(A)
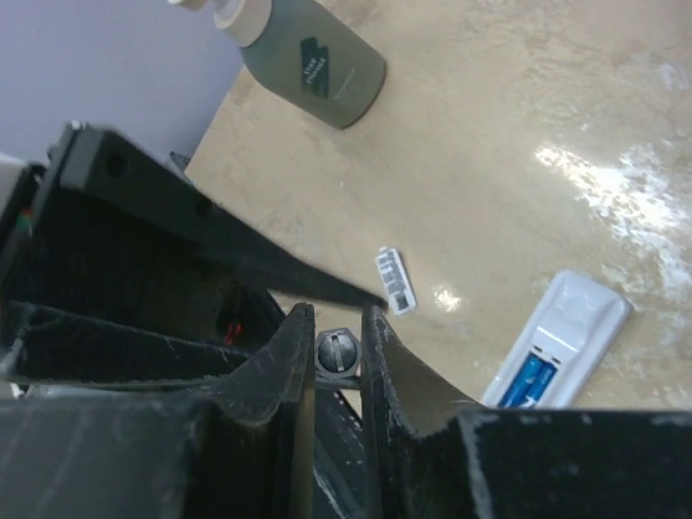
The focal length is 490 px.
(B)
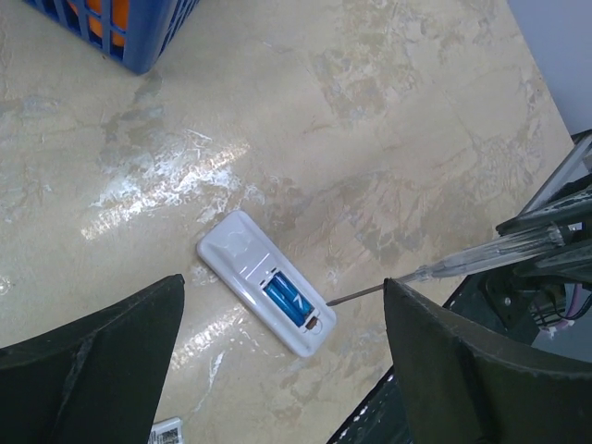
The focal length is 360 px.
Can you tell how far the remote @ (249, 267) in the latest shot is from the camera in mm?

276 millimeters

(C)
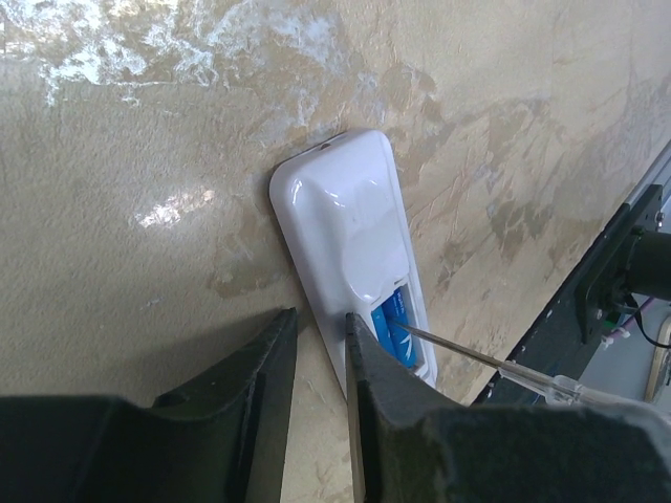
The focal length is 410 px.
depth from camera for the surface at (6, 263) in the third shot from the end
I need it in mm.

140 millimeters

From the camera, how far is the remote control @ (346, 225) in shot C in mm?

134 millimeters

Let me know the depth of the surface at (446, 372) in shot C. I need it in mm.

240 millimeters

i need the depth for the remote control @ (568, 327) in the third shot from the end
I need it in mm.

308 millimeters

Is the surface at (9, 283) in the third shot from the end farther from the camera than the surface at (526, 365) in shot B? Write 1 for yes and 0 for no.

1

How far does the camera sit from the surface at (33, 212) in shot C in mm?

94 millimeters

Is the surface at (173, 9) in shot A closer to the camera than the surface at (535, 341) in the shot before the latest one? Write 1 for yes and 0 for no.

0

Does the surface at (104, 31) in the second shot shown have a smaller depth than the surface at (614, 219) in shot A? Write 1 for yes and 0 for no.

1

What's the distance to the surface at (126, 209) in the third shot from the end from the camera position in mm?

151 millimeters

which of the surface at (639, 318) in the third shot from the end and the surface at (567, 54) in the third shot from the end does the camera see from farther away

the surface at (567, 54) in the third shot from the end

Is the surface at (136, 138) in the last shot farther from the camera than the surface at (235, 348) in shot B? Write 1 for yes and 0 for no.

0

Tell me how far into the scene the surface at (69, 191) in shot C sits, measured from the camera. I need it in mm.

98 millimeters

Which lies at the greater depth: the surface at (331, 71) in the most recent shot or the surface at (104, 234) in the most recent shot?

the surface at (331, 71) in the most recent shot

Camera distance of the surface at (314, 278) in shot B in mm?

324 millimeters

